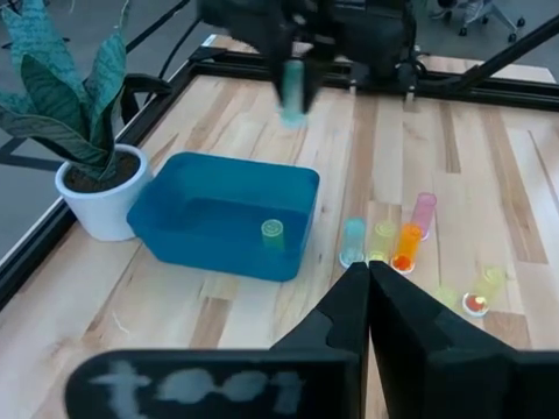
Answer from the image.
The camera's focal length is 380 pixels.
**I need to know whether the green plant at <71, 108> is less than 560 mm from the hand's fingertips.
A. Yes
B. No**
A.

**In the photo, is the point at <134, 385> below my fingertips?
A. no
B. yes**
B.

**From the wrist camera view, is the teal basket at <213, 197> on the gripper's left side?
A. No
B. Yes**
B.

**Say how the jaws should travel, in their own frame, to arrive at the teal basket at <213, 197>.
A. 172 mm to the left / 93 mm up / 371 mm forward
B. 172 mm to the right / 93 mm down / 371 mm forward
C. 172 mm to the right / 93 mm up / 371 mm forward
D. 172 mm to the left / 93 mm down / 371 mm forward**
D.

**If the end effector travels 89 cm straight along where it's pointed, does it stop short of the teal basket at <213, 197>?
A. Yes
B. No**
B.

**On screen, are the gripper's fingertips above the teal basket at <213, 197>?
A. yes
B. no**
B.

